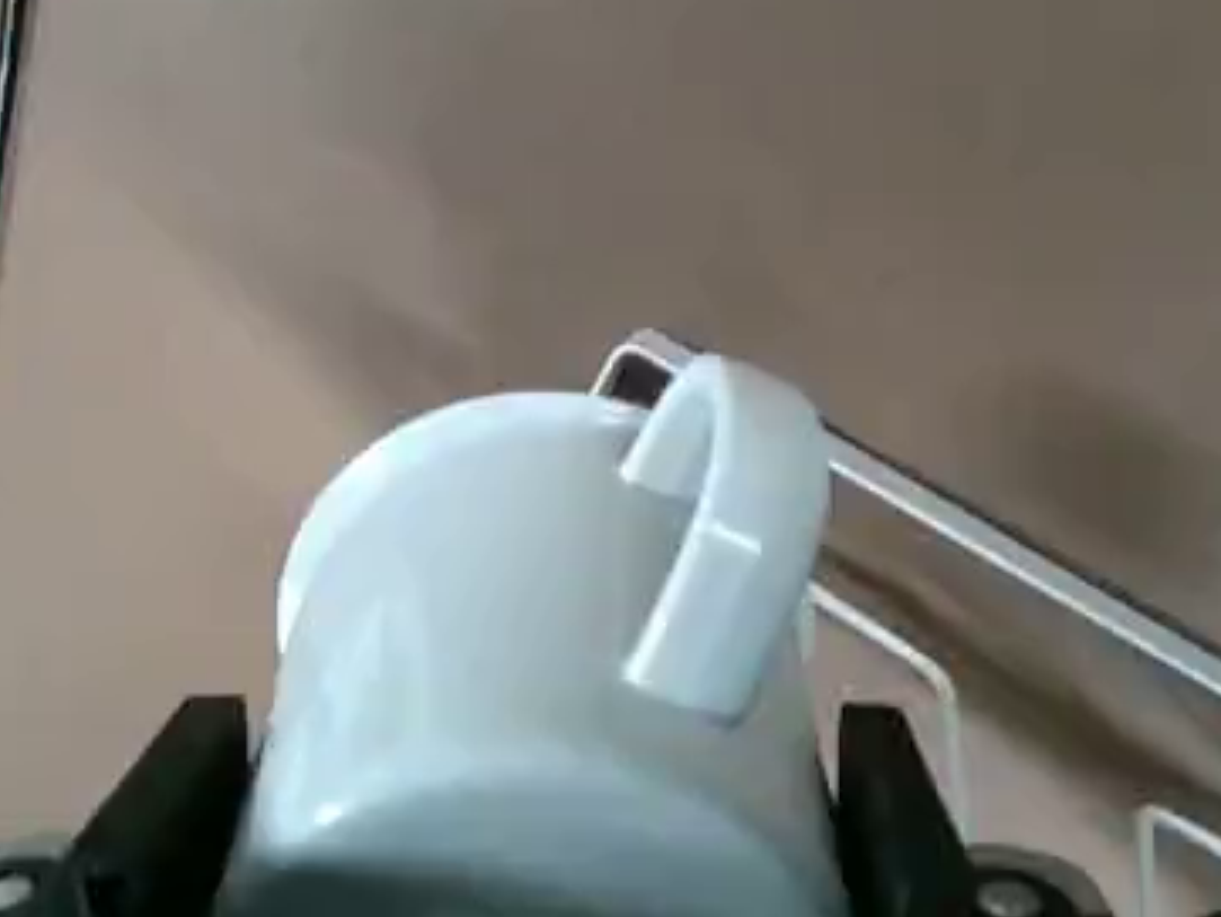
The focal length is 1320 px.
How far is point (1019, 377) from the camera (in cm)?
26.6
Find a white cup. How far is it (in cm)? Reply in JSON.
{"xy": [532, 878], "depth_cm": 12.1}
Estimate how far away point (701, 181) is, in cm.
27.6
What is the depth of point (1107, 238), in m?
0.26
